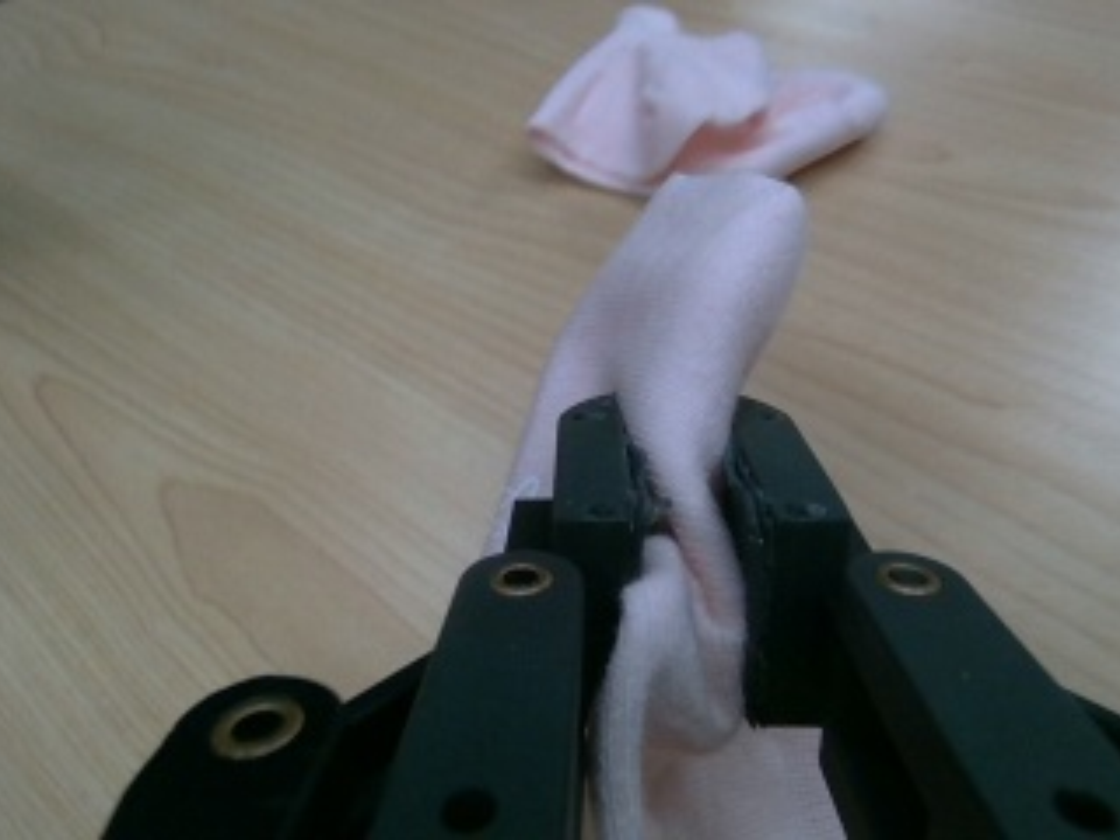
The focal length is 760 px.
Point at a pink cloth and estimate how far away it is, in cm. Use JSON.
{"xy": [673, 103], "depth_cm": 21.7}
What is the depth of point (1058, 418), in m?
0.17
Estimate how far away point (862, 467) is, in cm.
16.9
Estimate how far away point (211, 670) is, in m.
0.15
